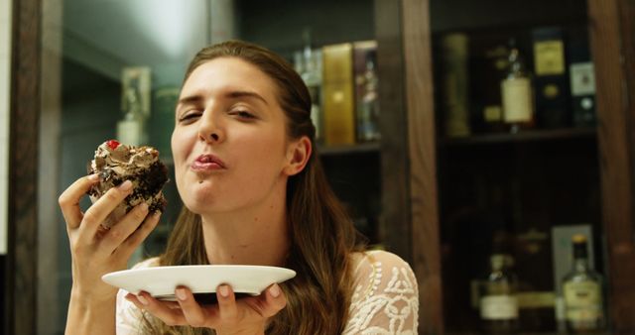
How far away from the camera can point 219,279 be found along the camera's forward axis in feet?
3.10

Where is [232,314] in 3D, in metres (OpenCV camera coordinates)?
(-0.11, 0.19, 1.00)

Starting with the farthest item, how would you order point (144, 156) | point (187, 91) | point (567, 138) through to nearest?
1. point (567, 138)
2. point (187, 91)
3. point (144, 156)

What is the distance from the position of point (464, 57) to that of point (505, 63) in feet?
0.36

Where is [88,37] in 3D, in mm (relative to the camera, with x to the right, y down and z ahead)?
(-666, -380, 2309)

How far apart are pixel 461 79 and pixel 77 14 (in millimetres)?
1123

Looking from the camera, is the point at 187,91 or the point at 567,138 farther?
the point at 567,138

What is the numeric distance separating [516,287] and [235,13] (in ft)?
3.46

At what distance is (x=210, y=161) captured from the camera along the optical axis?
1.30 metres

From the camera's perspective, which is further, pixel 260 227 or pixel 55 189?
pixel 55 189

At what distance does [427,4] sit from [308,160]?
2.09 feet

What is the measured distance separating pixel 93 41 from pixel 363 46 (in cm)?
81

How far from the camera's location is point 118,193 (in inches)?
44.6

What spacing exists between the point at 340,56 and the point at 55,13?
2.71 ft

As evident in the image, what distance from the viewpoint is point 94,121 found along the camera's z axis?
7.39 ft

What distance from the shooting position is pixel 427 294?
188 centimetres

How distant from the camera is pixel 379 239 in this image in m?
1.96

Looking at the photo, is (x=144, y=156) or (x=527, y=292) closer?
(x=144, y=156)

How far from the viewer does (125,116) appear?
2.27 m

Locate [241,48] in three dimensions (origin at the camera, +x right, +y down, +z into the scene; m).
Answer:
(-0.15, -0.23, 1.53)

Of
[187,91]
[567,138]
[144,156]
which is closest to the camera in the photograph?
[144,156]

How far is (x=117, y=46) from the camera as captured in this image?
2311mm

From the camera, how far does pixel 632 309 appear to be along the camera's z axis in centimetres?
175
